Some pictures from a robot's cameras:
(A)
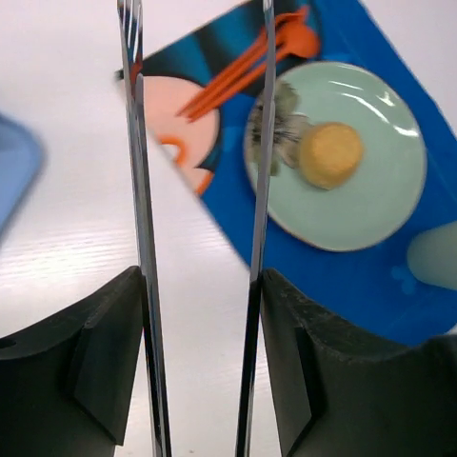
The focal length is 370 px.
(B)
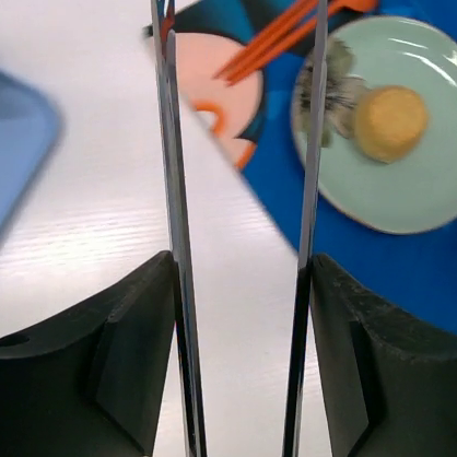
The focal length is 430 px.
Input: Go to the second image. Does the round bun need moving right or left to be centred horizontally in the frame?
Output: Left.
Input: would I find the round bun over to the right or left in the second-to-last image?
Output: Right.
